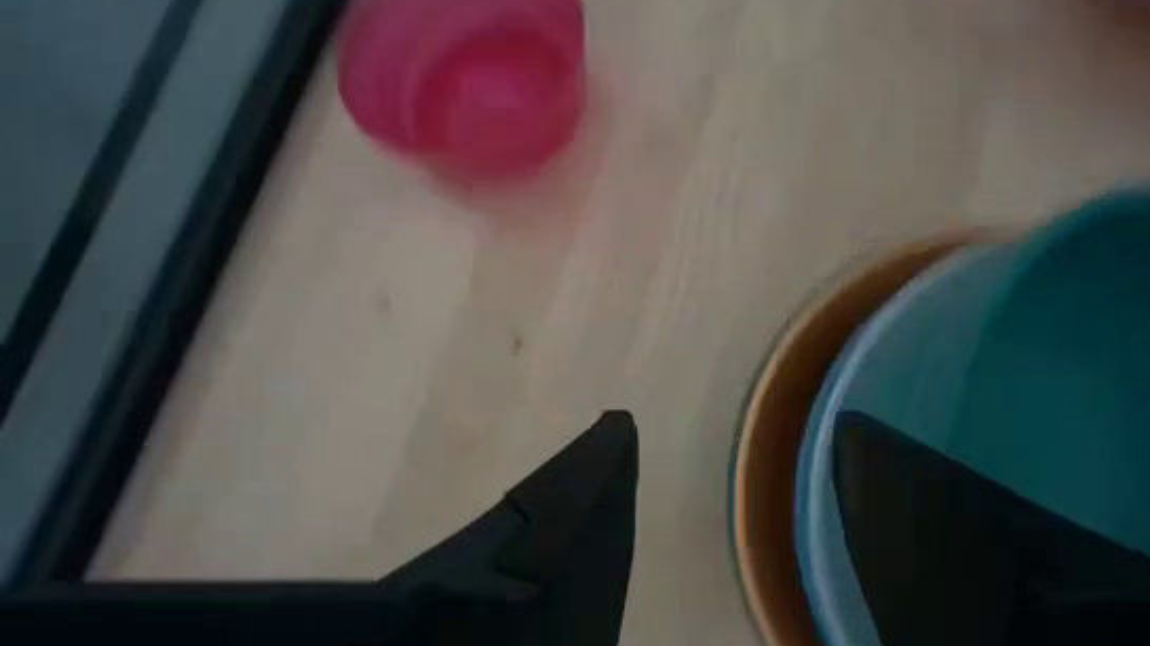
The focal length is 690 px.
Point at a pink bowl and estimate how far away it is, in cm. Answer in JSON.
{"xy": [461, 47], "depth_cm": 35.2}
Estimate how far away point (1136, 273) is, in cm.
17.7
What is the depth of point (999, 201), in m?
0.304
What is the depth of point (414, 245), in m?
0.331
